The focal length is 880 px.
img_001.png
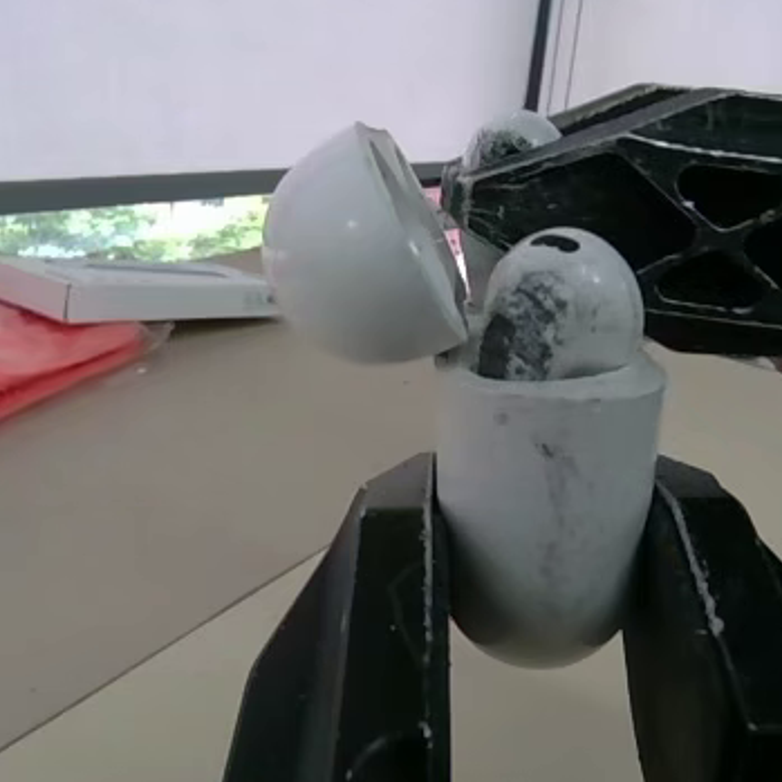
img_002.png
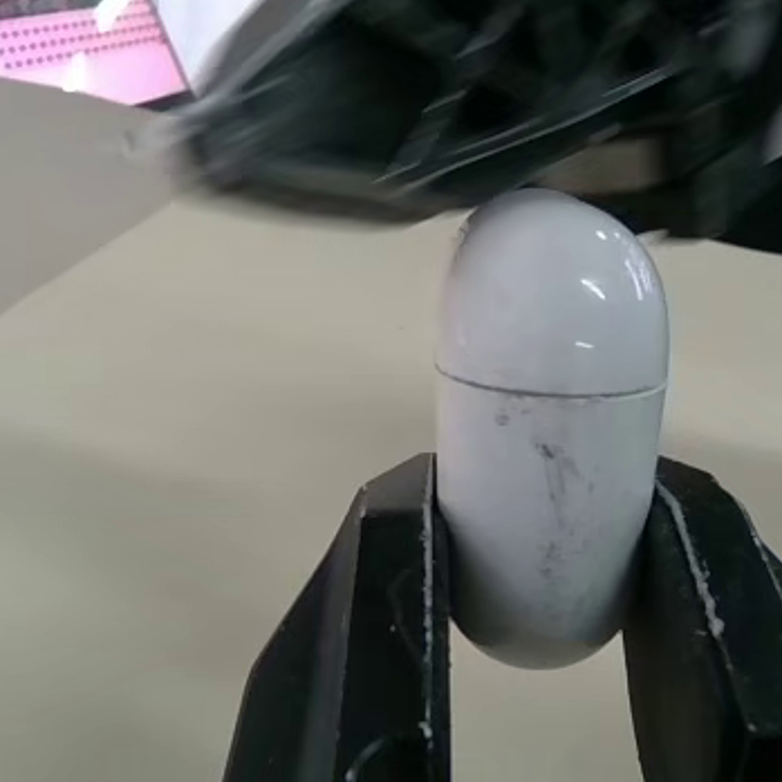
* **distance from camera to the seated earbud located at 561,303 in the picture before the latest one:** 7 centimeters
